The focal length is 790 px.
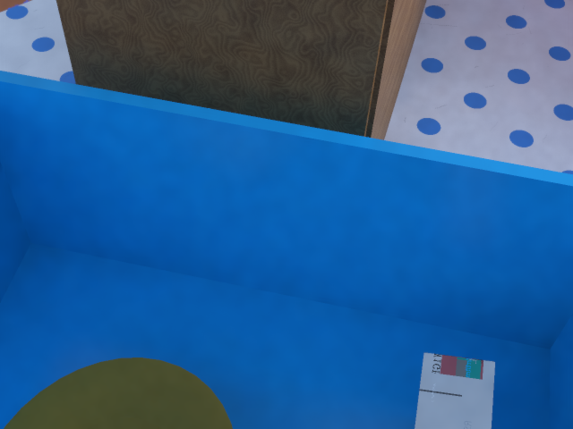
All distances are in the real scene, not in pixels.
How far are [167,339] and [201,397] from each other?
0.335 ft

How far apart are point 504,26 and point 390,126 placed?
0.610ft

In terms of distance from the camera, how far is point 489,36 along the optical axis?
29.85 inches

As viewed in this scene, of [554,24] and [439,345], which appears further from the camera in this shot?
[554,24]

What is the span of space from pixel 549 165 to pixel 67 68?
0.430 m

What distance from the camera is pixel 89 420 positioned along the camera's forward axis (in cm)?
46.3

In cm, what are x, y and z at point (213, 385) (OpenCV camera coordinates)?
(-4.8, 11.4, 52.2)

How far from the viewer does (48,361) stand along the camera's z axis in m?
0.529

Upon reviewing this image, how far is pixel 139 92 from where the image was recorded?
1.713 feet

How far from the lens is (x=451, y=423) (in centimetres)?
41.5

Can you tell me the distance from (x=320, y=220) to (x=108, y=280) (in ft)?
0.574

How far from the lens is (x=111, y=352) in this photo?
0.535 m

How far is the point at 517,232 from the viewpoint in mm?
459

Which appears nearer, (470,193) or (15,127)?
(470,193)

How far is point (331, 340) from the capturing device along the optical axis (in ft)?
1.792

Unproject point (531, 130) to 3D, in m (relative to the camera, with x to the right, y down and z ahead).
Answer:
(0.212, -0.073, 0.683)

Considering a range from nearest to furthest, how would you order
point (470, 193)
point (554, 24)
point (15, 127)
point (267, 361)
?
point (470, 193), point (15, 127), point (267, 361), point (554, 24)

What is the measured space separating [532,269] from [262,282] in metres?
0.186

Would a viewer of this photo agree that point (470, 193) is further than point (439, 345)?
No

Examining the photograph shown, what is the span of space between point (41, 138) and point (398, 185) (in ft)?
0.725

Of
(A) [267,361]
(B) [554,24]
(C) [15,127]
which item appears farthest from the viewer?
(B) [554,24]

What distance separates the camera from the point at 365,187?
0.457 m

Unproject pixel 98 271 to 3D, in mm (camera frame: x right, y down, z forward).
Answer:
(-137, 41, 574)
